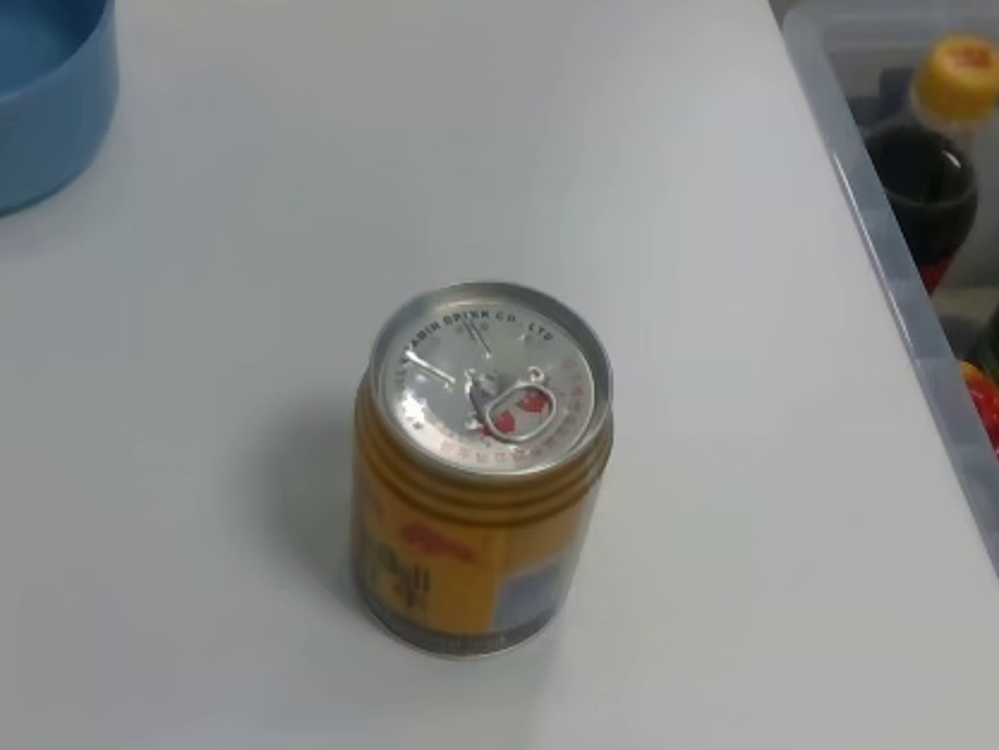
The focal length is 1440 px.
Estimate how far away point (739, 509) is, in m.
0.435
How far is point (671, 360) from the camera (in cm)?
46.7
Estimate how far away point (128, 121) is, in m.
0.514
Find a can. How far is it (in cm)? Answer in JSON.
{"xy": [485, 386], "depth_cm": 34.8}
